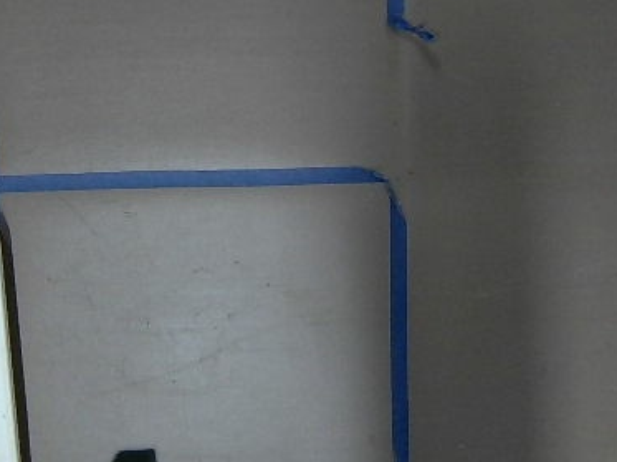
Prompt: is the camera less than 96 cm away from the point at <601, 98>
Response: yep

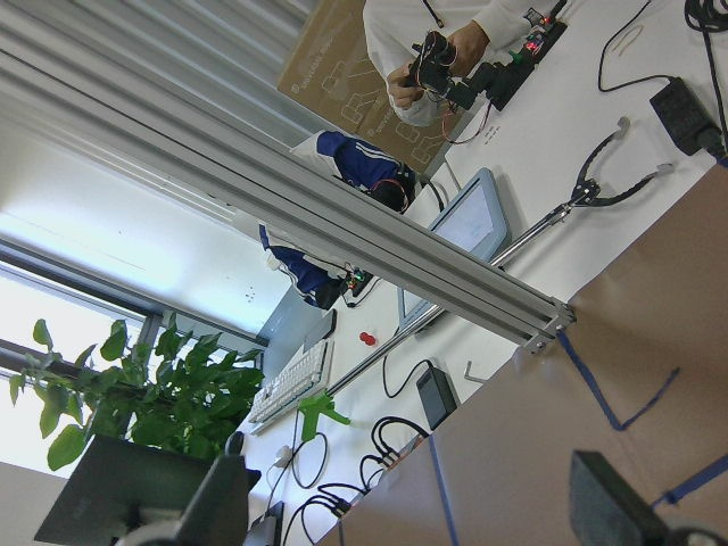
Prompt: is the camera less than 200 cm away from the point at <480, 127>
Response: yep

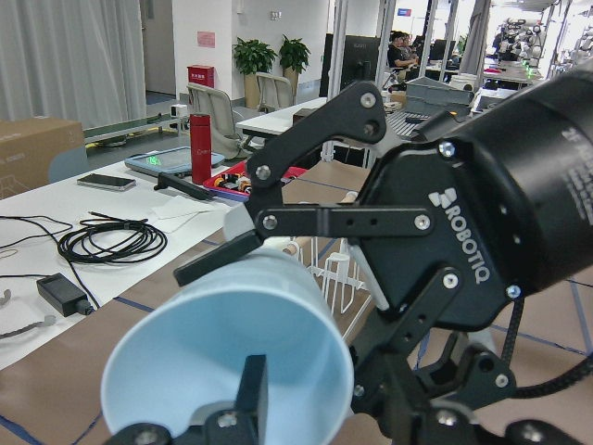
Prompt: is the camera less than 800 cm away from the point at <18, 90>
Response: yep

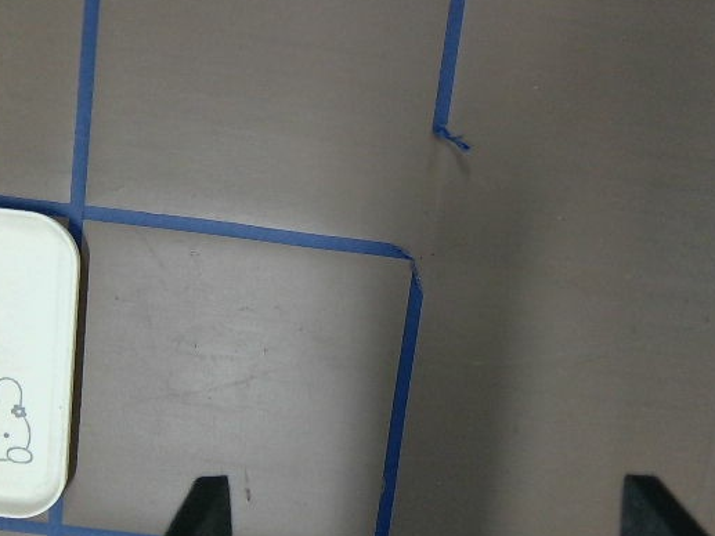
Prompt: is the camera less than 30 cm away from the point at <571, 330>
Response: nope

